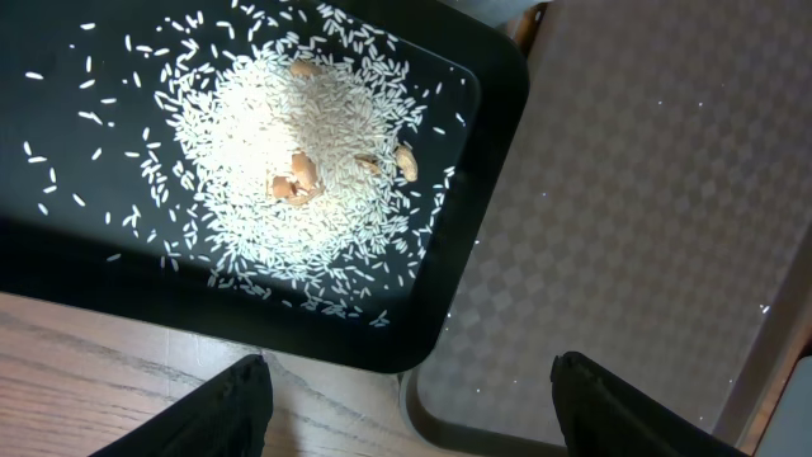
[request] Along the approach axis only, how far from the fingertips to the black tray at column 57, row 246 (inches)? A rough figure will do.
[reply] 4
[request] Identify whether the black tray at column 57, row 246 is left or right of the gripper in the image.
[reply] left
